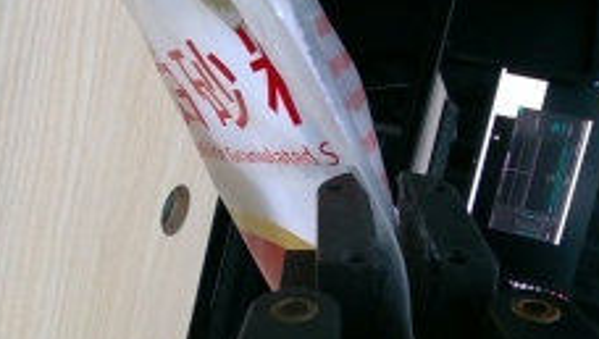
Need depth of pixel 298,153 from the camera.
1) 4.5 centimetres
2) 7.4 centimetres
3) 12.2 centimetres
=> 3)
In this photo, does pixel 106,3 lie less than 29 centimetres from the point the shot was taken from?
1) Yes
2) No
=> 2)
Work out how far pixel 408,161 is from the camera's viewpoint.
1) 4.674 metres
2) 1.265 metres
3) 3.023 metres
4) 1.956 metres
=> 2)
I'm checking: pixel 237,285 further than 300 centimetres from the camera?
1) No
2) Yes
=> 1)
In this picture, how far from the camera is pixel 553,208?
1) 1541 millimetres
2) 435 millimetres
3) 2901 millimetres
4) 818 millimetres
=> 1)
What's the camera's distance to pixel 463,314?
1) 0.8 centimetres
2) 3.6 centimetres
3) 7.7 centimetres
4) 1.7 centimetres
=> 3)
